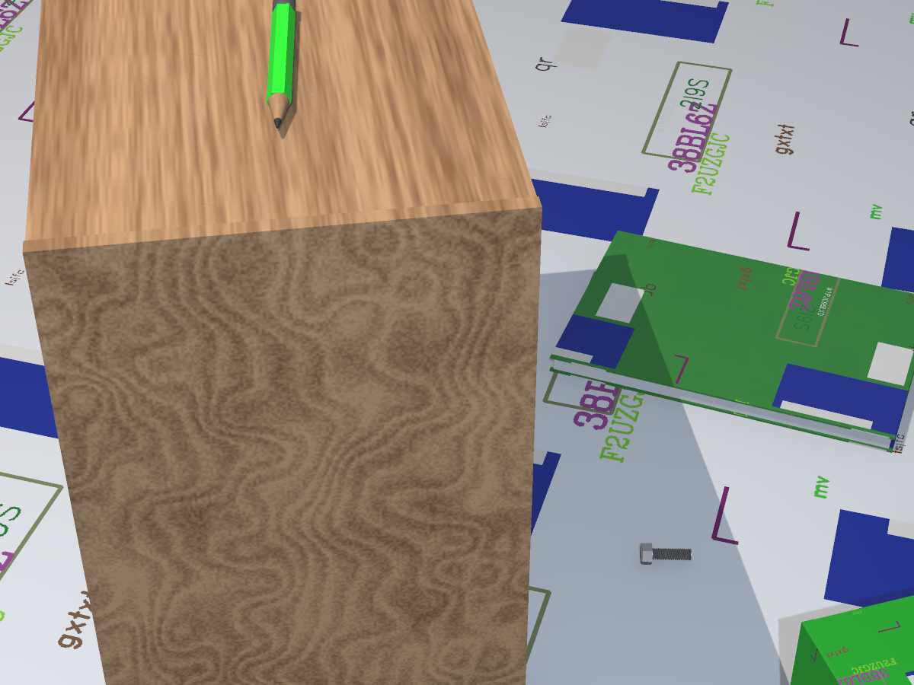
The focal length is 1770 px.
Input: What's the depth of the pencil located at column 281, row 58 in this frame in m? Reply in plain English.
Output: Roughly 0.678 meters from the viewpoint.
Input: How far from the bolt located at column 662, row 553 is the pencil located at column 281, row 58 in m? Reply in plain English.
Output: Best guess: 0.320 meters.
Input: Find the distance between the spot at pixel column 123, row 587 and the spot at pixel column 499, row 549. (in m) Reply in plain English.
Output: I'd say 0.151 meters.
